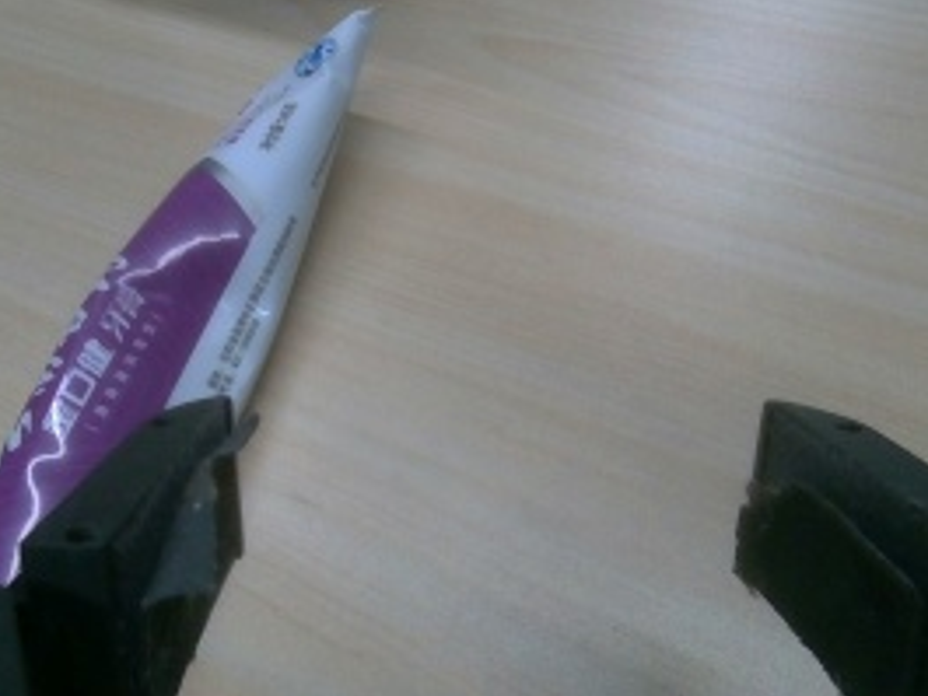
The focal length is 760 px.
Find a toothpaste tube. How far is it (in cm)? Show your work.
Location: (169, 341)
Edges: (105, 270), (260, 359)
Apparent span = √((260 − 105)² + (359 − 270)²) = 179 px
Physical span ≈ 3.6 cm
Distance from the camera = focal length × physical span / apparent span = 760 × 3.6 / 179 = 15.3 cm
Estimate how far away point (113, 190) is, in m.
0.217
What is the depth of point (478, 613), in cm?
14.0
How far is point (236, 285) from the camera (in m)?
0.162
